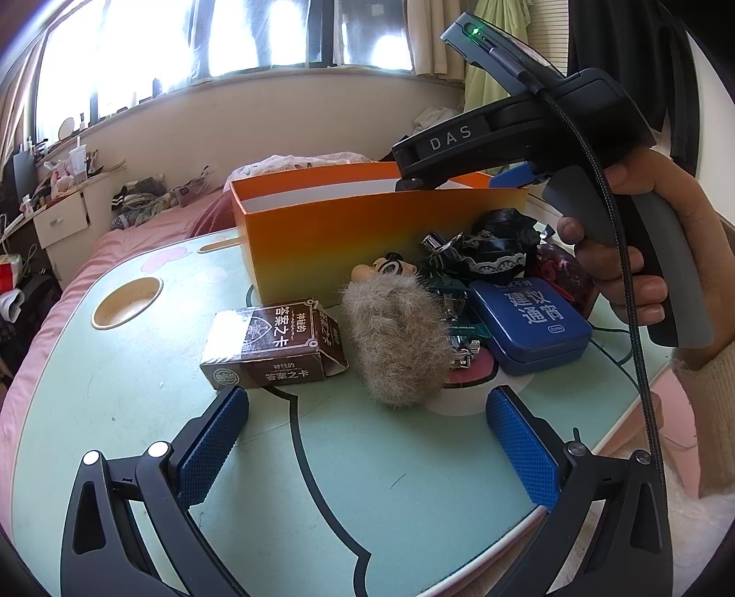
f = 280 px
| depth to the dark red pouch near column 563, row 271 | 168 millimeters |
| the brown card box near column 276, row 342 camera range | 125 millimeters |
| the mint green table near column 138, row 391 depth value | 118 millimeters |
| the surface at column 336, row 126 distance to camera | 963 millimeters |
| distance the mint green table near column 138, row 391 to the blue tin near column 528, row 319 | 217 millimeters |
| the dark red pouch near column 563, row 271 to the orange box near column 322, row 230 straight line | 170 millimeters |
